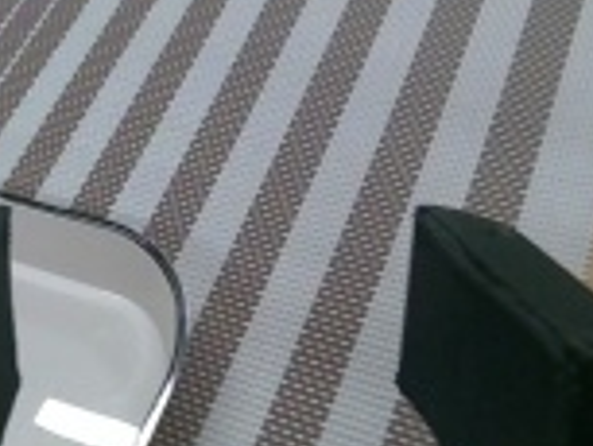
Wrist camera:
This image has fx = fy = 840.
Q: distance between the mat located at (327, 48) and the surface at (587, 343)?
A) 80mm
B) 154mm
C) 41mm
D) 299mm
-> B
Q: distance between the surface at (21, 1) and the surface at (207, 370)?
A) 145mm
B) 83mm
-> A
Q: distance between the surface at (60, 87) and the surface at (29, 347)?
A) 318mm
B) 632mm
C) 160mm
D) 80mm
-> D
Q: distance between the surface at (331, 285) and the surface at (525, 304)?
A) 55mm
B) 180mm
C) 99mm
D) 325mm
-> C
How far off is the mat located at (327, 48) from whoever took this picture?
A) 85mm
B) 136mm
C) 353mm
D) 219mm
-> D
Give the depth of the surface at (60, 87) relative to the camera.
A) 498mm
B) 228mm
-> B
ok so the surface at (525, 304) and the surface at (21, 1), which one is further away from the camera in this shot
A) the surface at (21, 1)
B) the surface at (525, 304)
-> A
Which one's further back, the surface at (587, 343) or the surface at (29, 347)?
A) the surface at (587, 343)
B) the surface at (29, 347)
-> B
